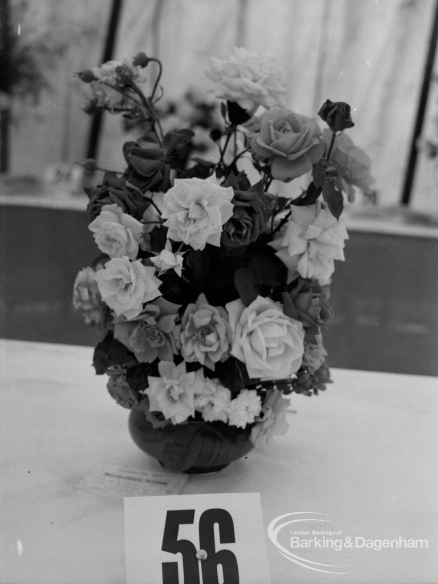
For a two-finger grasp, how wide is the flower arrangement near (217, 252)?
~26.0 cm
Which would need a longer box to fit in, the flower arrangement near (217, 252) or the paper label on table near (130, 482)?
The flower arrangement
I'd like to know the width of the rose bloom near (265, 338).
~9.3 cm
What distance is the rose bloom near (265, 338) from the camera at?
~93.9 cm
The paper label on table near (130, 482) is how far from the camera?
~104.0 cm
